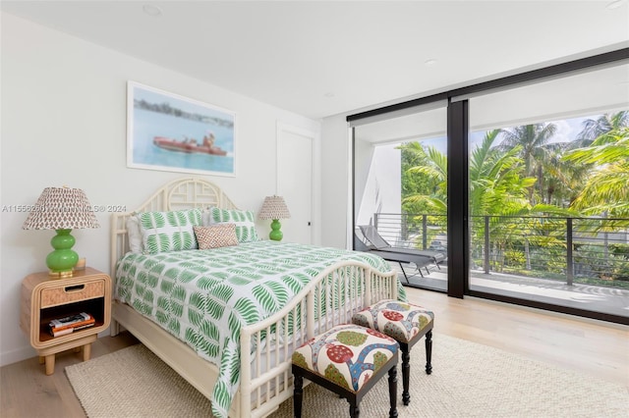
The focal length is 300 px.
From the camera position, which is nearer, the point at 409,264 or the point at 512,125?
the point at 512,125

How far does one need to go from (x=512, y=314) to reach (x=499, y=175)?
155 centimetres

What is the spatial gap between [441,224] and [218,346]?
3404 millimetres

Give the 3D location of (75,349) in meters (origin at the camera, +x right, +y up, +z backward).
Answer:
(-1.92, -1.13, -2.37)

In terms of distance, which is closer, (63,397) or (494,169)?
(63,397)

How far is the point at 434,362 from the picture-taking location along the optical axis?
2156mm

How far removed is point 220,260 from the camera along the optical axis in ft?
7.20

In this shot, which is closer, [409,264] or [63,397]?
[63,397]

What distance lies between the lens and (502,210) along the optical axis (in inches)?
135

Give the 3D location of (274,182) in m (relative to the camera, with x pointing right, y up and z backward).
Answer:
(-0.57, 0.39, -4.25)

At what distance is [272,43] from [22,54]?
1.91 m

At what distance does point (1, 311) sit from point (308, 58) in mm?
3221

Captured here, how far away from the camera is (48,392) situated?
6.02 ft

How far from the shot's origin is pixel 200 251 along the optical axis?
2.61 metres

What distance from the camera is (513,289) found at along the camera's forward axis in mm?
3396

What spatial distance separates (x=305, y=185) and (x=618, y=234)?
145 inches

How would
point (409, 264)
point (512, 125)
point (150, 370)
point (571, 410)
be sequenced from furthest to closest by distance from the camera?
point (409, 264) > point (512, 125) > point (150, 370) > point (571, 410)

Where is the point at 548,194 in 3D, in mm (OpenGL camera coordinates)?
(2508, 153, -3158)

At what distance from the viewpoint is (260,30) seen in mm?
2418

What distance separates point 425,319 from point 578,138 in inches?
105

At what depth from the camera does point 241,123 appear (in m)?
3.78

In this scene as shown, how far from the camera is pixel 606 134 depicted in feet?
9.36

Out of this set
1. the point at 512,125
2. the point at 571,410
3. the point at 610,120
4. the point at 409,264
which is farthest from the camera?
the point at 409,264
